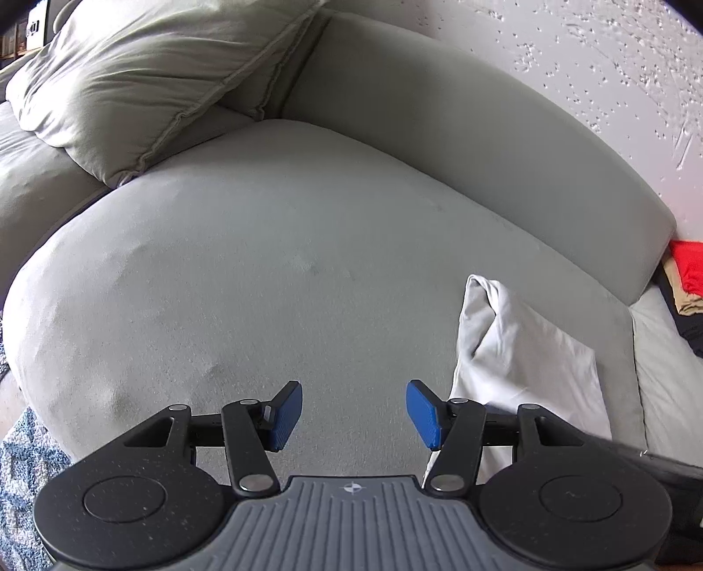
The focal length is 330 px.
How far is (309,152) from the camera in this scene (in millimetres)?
451

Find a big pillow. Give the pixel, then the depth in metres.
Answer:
(145, 84), 0.307 metres

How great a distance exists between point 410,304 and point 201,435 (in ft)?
0.796

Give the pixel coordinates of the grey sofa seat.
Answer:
(264, 273)

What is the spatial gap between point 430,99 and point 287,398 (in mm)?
596

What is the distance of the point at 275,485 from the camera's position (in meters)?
0.060

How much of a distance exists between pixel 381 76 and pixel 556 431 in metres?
0.642

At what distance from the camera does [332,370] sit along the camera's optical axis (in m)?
0.233

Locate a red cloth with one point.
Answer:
[690, 267]

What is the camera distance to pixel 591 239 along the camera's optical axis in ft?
1.693

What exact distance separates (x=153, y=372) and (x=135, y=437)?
0.456 feet

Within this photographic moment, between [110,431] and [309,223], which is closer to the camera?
[110,431]

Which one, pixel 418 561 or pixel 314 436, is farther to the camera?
pixel 314 436

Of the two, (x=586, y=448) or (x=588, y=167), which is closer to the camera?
(x=586, y=448)

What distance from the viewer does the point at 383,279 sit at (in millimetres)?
315

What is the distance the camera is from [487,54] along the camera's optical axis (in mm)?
502

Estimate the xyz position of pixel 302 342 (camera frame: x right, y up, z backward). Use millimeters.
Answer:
(-38, -25, -240)

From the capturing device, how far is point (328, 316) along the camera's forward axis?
10.44 inches

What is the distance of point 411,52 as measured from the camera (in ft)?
1.561

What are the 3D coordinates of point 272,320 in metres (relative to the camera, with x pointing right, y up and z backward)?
(-0.063, -0.008, -0.246)
